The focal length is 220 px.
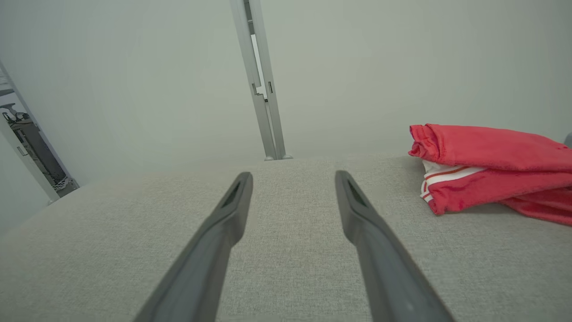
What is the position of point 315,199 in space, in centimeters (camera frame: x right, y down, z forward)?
(4.6, 6.1, 33.3)

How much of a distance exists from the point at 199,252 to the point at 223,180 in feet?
1.262

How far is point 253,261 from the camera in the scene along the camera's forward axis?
254mm

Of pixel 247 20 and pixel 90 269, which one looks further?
pixel 247 20

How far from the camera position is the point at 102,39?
712 millimetres

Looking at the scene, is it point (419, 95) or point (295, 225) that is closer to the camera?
point (295, 225)

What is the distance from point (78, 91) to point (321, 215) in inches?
40.71

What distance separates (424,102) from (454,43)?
0.170 meters

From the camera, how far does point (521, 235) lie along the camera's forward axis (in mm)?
229

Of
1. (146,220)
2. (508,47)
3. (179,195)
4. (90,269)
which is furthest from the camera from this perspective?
(508,47)

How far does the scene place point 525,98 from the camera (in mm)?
626

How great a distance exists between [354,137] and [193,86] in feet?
1.890

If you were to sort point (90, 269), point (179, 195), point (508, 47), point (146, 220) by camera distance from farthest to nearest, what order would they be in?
point (508, 47) → point (179, 195) → point (146, 220) → point (90, 269)

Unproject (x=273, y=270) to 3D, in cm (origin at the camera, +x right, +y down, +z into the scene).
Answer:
(-1.3, 12.2, 24.0)

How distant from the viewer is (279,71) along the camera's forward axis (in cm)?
69.1

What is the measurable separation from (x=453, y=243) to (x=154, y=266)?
1.150 ft

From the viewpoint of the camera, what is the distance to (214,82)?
734mm

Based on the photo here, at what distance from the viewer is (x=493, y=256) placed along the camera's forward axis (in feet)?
0.701

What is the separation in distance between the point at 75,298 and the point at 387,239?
14.22 inches

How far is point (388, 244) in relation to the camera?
0.070 meters

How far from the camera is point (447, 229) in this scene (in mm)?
251

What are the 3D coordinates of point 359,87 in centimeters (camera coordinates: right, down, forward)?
(23.1, -22.1, 67.9)

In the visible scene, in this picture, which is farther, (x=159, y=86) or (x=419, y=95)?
(x=159, y=86)
